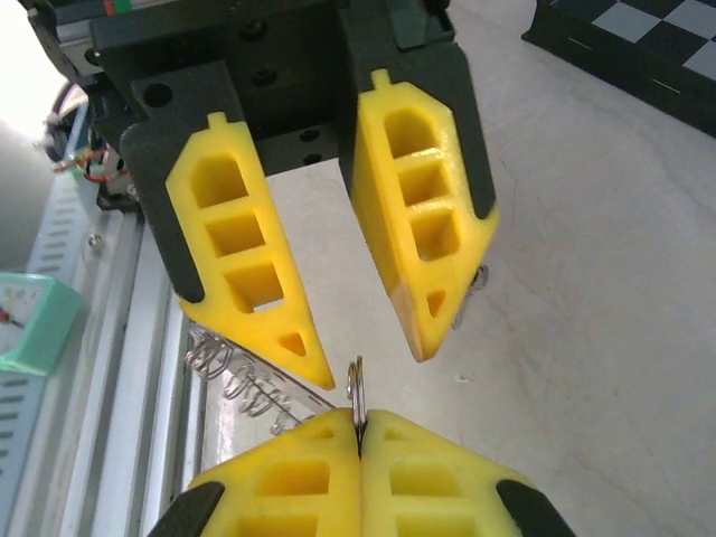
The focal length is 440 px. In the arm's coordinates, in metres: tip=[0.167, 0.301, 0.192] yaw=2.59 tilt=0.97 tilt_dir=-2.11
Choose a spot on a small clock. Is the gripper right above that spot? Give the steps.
Small clock: pixel (38, 307)
Where the gripper would land: (366, 485)
Error right in the picture ≈ -0.210 m
Error up in the picture ≈ 0.103 m
Picture right, in the arm's axes = (cos(yaw), sin(yaw)) = (cos(2.59), sin(2.59)) = (-0.852, 0.524)
Picture up, in the arm's axes = (-sin(yaw), cos(yaw)) = (-0.524, -0.852)
Move = error right × picture right + error up × picture up = -0.210 × (-0.852, 0.524) + 0.103 × (-0.524, -0.852) = (0.125, -0.198) m
New position = tip + move = (0.167, 0.301) + (0.125, -0.198) = (0.292, 0.103) m
Length of the move = √(0.125² + (-0.198)²) = 0.234 m
Lined up (within 0.02 m)? 0.234 ≥ 0.02, so no
